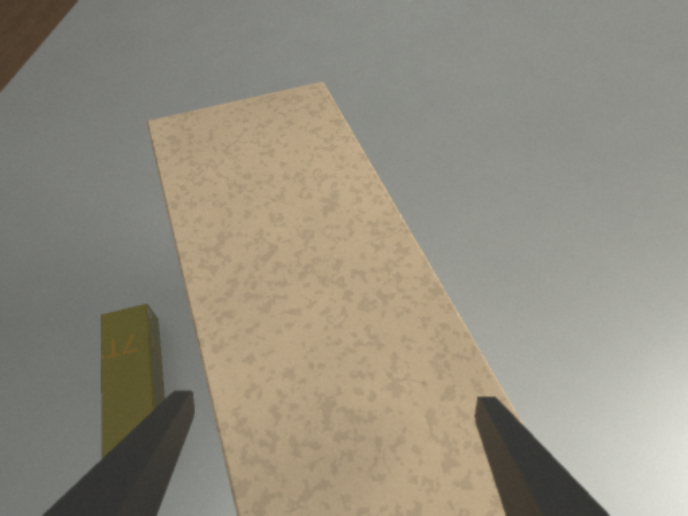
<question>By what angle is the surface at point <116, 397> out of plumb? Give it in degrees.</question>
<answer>About 90 degrees</answer>
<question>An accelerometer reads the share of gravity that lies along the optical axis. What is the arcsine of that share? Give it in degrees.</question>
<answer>About 56 degrees</answer>
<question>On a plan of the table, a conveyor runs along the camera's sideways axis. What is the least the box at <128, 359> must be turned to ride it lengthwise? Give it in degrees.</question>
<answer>About 73 degrees</answer>
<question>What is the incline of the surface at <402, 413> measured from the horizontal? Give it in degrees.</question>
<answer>About 0 degrees</answer>
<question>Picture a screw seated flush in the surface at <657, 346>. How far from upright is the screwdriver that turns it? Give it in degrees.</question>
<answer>About 0 degrees</answer>
